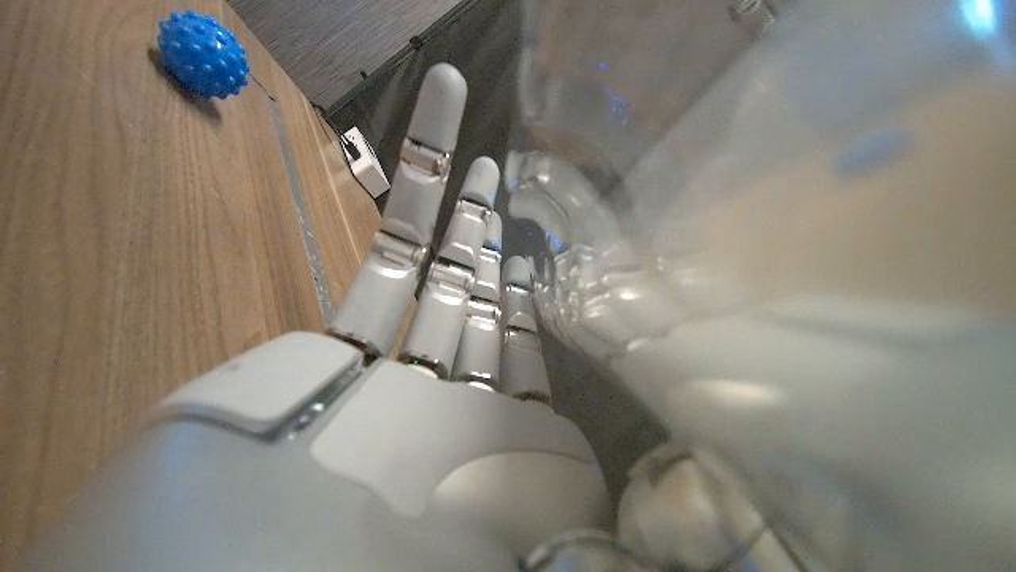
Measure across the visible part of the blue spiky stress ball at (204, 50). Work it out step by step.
Real size ≈ 5.8 cm
Edges: (178, 77), (226, 29)
Size in pixels = √((226 − 178)² + (77 − 29)²) = 68 px
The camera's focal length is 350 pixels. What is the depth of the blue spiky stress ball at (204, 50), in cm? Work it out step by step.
Depth = focal length × real size / size in pixels = 350 × 5.8 / 68 = 29.9 cm
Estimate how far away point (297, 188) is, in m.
0.456
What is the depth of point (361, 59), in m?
1.076
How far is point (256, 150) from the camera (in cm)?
41.4
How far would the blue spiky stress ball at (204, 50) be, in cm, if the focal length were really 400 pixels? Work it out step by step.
Depth = focal length × real size / size in pixels = 400 × 5.8 / 68 = 34.1 cm
